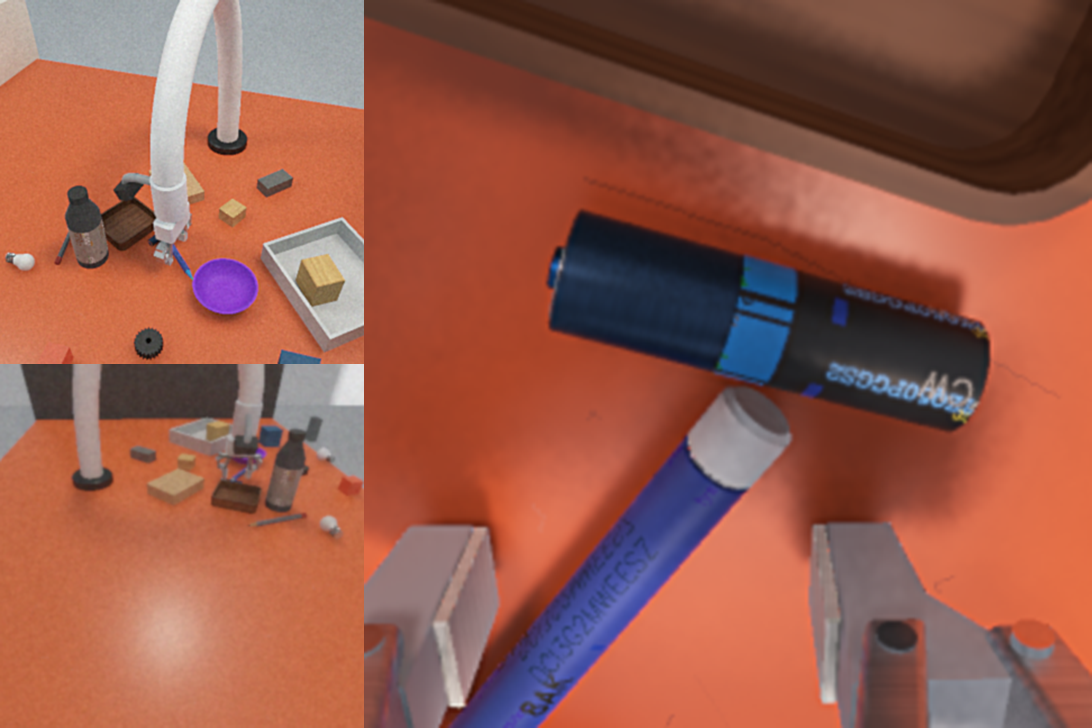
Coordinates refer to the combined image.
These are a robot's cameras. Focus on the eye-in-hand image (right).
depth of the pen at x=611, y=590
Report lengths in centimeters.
11.3
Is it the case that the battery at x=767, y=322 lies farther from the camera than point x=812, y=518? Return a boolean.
false
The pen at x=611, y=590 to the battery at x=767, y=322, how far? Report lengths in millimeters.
46
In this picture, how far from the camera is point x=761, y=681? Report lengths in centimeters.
13.7
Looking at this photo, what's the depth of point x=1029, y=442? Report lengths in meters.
0.116
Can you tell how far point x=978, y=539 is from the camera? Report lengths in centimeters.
12.4
